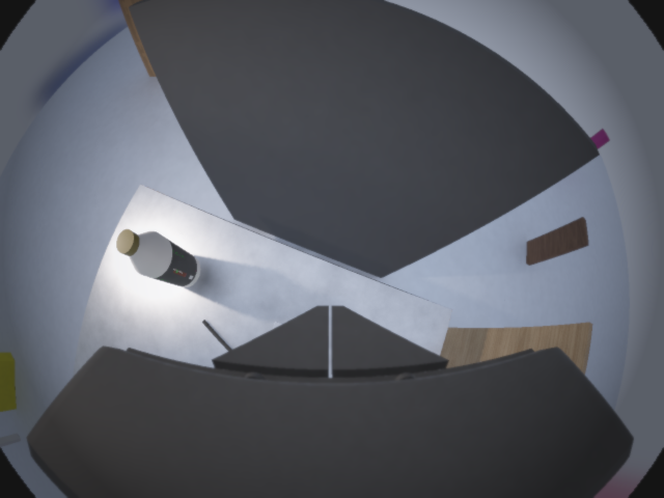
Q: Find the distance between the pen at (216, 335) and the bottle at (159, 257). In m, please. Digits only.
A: 0.165
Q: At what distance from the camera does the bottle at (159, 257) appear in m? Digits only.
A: 0.250
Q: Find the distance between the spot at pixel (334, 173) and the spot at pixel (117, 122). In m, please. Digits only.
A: 1.940
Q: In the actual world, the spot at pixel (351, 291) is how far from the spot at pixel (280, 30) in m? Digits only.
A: 0.405
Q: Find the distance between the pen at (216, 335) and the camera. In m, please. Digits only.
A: 0.346
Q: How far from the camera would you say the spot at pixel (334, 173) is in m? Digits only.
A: 0.470
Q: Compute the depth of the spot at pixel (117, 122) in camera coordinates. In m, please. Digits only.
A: 1.127
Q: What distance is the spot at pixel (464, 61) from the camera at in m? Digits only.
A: 0.172
